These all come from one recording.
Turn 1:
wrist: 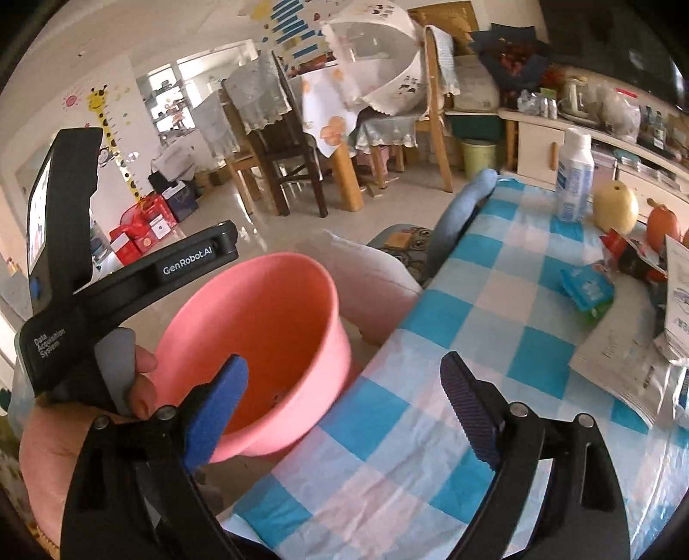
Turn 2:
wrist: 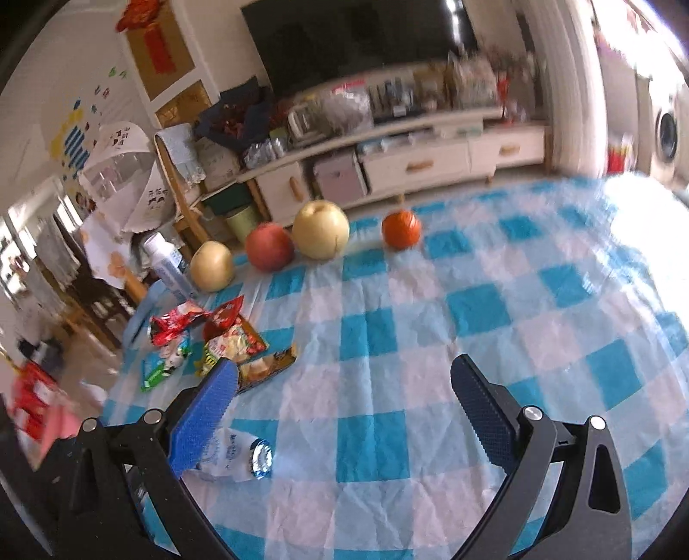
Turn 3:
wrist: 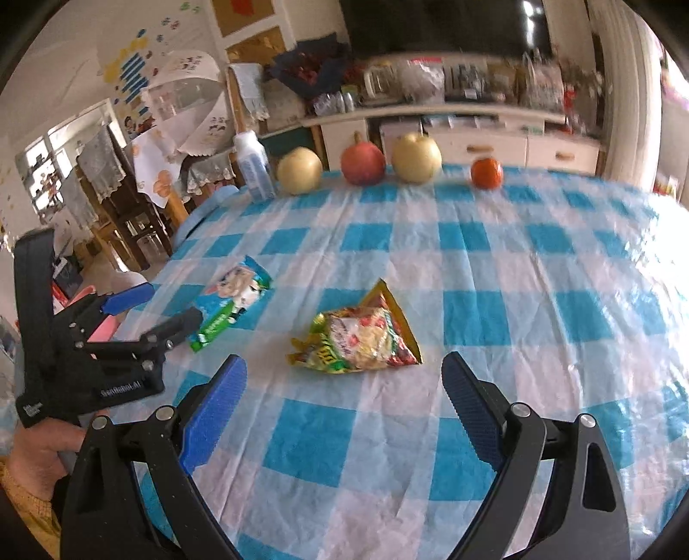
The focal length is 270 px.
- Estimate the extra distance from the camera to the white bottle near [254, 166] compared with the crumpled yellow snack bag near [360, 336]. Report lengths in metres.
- roughly 0.233 meters
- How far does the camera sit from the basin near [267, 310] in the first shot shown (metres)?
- roughly 0.321 meters
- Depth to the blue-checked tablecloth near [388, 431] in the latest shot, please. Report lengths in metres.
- roughly 0.152 meters
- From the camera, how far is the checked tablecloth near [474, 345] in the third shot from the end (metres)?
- roughly 0.203 meters
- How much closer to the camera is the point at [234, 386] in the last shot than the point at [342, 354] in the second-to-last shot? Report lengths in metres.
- 0.153 meters
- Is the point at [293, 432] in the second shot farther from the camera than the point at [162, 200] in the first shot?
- no
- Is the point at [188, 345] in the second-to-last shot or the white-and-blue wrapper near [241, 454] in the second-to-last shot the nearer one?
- the white-and-blue wrapper near [241, 454] in the second-to-last shot
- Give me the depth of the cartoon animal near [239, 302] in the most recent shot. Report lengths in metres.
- roughly 0.240 meters
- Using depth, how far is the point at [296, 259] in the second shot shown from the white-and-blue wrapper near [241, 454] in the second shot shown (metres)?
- roughly 0.291 meters
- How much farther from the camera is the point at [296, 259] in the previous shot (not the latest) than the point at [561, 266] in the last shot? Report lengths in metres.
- 0.194 meters
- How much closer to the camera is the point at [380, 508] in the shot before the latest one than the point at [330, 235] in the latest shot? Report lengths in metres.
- 0.190 meters
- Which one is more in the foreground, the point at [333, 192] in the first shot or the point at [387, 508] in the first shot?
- the point at [387, 508] in the first shot
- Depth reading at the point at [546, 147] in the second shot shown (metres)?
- roughly 1.064 meters
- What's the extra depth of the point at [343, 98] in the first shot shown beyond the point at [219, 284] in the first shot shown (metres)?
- roughly 0.678 meters
